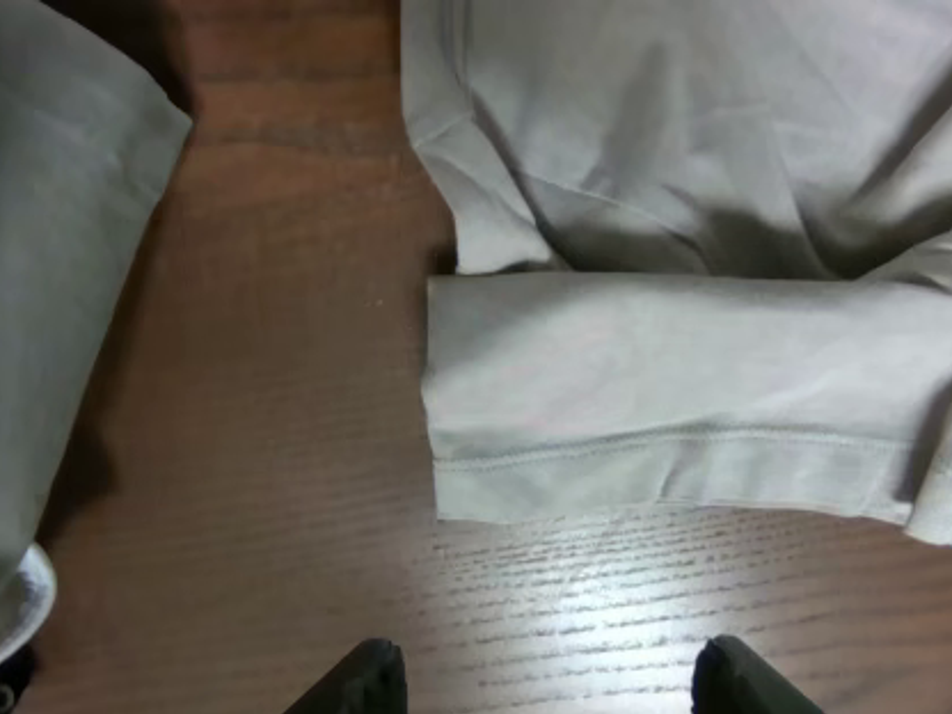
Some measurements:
Figure out whether the cloth near (1,136) lies left or right of the hand.
left

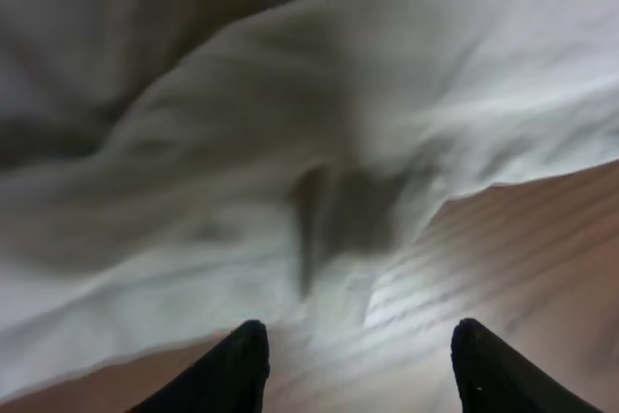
Figure out whether the wrinkled cloth near (225,173) lies left or right of the hand.
left

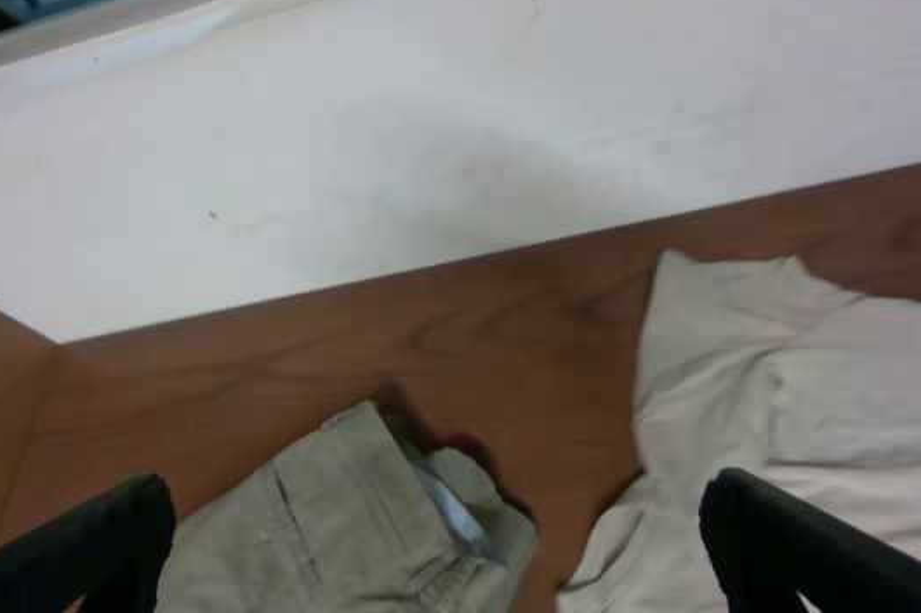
Figure out whether the khaki garment near (327,537) lies left or right of the hand.
left

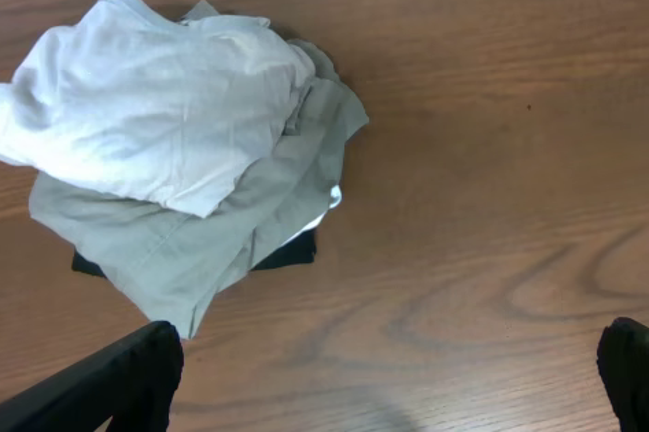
Figure out whether the cream garment near (146,103) lies left or right of the hand.
left

